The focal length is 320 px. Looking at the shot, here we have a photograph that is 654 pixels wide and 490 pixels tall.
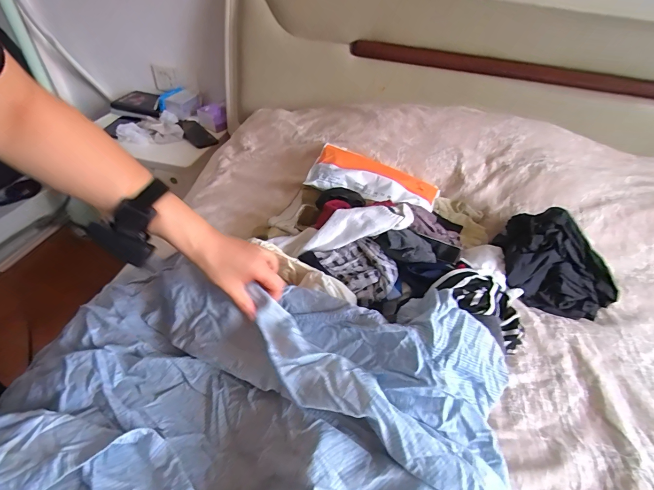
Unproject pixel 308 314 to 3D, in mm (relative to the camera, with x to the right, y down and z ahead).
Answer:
(-25, 93, 434)

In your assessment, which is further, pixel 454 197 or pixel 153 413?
pixel 454 197

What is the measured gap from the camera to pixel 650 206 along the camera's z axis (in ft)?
2.171

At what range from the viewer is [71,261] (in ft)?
4.249

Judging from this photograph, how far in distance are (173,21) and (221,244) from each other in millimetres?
1124

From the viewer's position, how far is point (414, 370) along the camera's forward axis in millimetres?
357

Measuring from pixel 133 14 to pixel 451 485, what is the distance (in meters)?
1.539

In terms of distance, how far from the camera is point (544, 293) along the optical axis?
1.828 feet

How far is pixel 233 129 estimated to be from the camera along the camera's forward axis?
43.80 inches

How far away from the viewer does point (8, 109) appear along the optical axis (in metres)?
0.287

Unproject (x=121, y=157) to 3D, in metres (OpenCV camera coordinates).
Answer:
(-0.227, -0.097, 0.359)

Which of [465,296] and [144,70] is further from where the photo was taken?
[144,70]

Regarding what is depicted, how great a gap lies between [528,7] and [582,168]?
0.416 m

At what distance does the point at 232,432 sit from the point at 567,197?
0.747 m

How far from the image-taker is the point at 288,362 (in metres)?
0.349

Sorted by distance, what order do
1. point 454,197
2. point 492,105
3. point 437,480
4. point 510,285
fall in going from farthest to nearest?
point 492,105, point 454,197, point 510,285, point 437,480

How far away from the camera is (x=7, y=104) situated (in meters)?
0.284

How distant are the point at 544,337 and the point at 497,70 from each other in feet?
2.409

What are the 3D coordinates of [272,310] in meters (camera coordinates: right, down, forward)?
(-0.069, 0.084, 0.411)

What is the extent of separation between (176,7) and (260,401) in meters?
1.277

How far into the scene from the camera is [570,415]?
435mm

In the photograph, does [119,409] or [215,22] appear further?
[215,22]

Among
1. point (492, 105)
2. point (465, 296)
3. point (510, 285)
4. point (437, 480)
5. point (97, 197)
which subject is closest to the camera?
point (437, 480)
